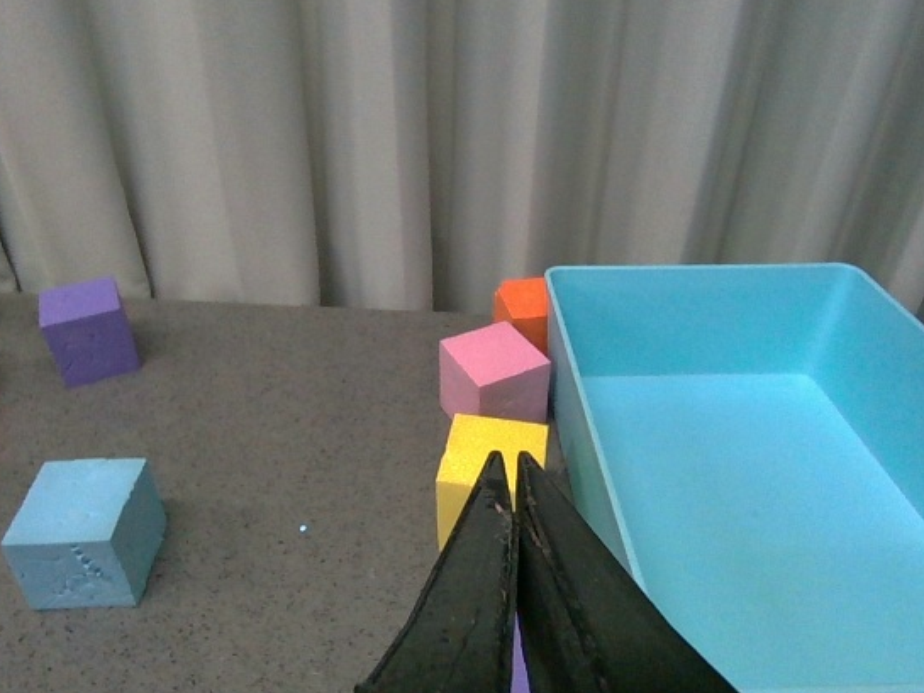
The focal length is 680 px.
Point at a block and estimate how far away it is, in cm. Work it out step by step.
Position in the image: (83, 539)
Edge pixels: (5, 534), (163, 534)
Span in pixels = 163 − 5 = 158 px
Physical span ≈ 8.5 cm
Depth = focal length × physical span ÷ span in pixels = 680 × 8.5 ÷ 158 = 36.6 cm
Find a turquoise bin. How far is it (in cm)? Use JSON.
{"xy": [768, 429], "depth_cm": 50.6}
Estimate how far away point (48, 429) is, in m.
0.514
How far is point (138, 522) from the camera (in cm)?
38.8
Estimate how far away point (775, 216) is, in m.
0.627
